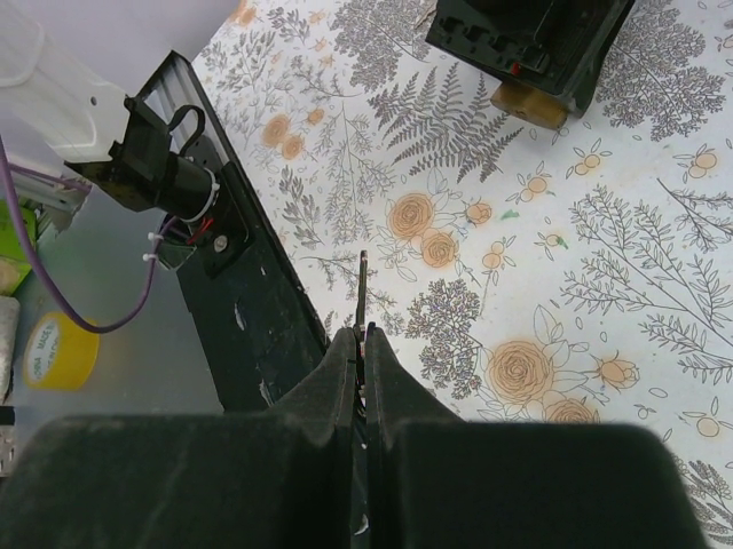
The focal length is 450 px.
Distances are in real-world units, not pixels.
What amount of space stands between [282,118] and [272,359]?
10.34 inches

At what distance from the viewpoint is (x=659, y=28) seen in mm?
294

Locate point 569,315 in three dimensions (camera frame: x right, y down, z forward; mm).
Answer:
(125, 22, 276)

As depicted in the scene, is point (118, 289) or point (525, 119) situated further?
point (118, 289)

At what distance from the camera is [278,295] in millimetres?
420

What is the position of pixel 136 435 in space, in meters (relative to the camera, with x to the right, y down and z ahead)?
(-0.017, 0.012, 0.034)

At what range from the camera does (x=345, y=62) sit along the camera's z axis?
457 millimetres

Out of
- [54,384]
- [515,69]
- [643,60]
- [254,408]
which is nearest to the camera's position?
[515,69]

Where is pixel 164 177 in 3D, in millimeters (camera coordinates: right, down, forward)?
(-199, -100, 441)

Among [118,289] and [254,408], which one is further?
[118,289]

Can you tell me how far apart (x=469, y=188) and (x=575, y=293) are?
4.40 inches

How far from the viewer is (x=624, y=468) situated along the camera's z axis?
0.104 ft

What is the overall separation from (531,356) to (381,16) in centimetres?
36.3

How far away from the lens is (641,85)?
290 mm

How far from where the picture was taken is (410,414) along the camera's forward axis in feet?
0.258

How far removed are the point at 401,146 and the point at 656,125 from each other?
187 millimetres

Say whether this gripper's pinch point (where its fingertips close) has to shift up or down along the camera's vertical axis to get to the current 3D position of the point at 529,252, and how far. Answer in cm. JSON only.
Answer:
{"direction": "up", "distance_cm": 3.7}

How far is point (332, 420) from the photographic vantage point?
7.5cm

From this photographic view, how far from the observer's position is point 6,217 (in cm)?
75.9

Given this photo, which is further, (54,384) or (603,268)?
(54,384)

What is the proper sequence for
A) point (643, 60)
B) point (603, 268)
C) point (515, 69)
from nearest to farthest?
point (515, 69) → point (603, 268) → point (643, 60)

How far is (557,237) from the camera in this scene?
29.3 cm

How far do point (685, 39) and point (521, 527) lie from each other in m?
0.360

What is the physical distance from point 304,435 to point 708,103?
13.01 inches

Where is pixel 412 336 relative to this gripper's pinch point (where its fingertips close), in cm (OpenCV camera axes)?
(3.5, 2.3, 18.1)

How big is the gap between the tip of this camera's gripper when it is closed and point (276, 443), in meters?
0.116

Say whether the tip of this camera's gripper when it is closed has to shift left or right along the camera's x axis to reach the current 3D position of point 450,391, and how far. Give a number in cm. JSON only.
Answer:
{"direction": "right", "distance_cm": 5.8}
